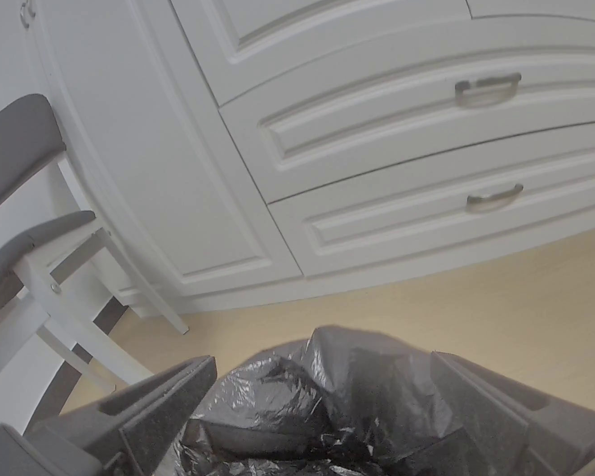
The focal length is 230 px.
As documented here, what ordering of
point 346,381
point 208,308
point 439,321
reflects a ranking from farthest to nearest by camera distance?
point 208,308 → point 439,321 → point 346,381

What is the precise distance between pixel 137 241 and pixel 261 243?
360 millimetres

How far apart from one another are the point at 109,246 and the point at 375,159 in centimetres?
61.9

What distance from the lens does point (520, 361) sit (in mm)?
231

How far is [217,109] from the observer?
0.338m

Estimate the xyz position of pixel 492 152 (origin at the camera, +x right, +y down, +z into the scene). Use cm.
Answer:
(30.6, -13.8, 28.3)

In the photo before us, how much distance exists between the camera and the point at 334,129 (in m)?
0.325

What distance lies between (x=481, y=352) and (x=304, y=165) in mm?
419

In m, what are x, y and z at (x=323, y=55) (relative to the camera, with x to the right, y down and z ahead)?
(0.032, -0.250, 0.269)

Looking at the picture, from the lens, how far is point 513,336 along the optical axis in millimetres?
265

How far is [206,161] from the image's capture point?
1.293 feet

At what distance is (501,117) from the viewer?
0.250 m

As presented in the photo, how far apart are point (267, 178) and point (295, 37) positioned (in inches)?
8.76

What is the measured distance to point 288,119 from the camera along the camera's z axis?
33.0 centimetres

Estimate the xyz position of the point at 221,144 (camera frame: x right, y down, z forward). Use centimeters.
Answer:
(-12.9, -15.6, 37.3)

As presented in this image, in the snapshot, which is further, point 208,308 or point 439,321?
point 208,308

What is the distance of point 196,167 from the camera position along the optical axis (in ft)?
1.328

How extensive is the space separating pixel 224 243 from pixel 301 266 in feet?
0.570

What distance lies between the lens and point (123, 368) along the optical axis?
0.792ft

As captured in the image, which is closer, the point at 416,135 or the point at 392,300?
the point at 416,135

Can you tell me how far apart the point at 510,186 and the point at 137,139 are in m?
0.694

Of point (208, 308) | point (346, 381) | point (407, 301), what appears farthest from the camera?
point (208, 308)

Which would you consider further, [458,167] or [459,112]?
[458,167]
